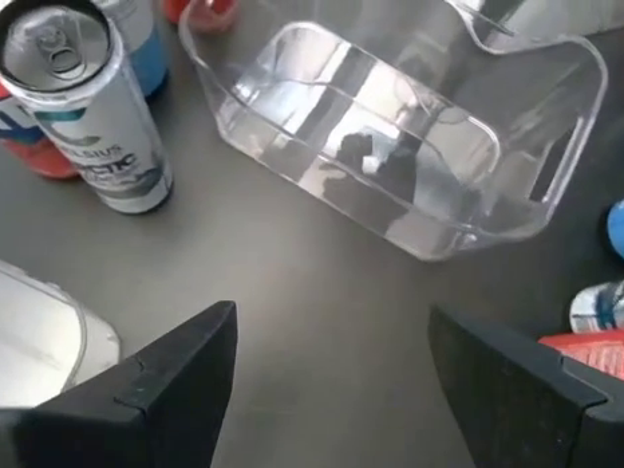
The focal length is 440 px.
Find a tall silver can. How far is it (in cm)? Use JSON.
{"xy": [54, 40], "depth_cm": 19.7}
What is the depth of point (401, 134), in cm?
38.5
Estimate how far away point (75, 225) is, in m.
0.33
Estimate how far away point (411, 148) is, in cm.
38.2
